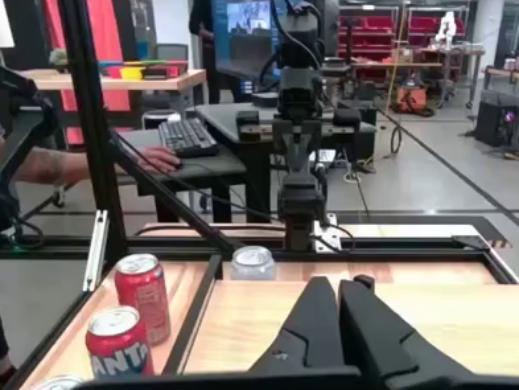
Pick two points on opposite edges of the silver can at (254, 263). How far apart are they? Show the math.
Real size ~ 5.9 cm
Edges: (231, 263), (274, 263)
Size in the image = 274 - 231 = 43 px
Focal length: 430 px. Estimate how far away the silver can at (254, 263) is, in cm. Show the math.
Depth = focal length * real size / size in the image = 430 * 5.9 / 43 = 59.0 cm
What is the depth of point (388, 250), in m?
0.865
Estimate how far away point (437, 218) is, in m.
3.100
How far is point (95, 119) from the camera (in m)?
0.734
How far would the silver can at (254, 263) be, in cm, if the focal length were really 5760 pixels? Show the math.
Depth = focal length * real size / size in the image = 5760 * 5.9 / 43 = 790.3 cm
